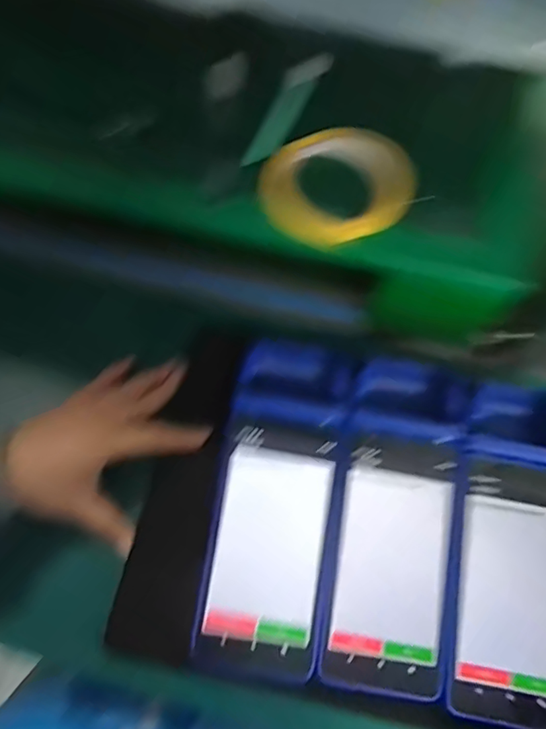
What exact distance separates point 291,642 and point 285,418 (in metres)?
0.142

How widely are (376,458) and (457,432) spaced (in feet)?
0.205

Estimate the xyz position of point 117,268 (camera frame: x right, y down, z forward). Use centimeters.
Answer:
(-15.7, -9.7, 52.4)

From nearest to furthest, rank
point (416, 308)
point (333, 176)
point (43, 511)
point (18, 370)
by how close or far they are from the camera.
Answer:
point (43, 511) < point (333, 176) < point (416, 308) < point (18, 370)

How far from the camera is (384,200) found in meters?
0.376

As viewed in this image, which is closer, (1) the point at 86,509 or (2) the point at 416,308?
(1) the point at 86,509

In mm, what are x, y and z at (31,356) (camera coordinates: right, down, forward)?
(-236, -8, 507)

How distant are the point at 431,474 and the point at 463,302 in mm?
152

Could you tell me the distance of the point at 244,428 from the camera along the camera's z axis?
1.182ft

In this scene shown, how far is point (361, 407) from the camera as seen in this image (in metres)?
0.370

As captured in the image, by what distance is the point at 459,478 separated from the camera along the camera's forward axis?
14.05 inches

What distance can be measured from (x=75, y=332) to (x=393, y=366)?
33.0 cm

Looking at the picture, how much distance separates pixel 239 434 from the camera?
1.179 feet

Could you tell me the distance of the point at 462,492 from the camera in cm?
35.4

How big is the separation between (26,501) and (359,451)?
221 millimetres

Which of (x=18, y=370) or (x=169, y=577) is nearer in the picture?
(x=169, y=577)

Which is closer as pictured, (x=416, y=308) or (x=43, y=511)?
(x=43, y=511)

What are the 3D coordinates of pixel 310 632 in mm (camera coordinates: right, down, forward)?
(24, 170, 330)

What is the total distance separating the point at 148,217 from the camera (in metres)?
0.505

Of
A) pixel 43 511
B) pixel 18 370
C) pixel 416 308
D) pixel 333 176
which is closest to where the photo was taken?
pixel 43 511

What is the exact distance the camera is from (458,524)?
1.147 feet

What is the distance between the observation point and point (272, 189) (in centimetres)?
38.4

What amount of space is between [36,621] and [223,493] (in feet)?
0.528
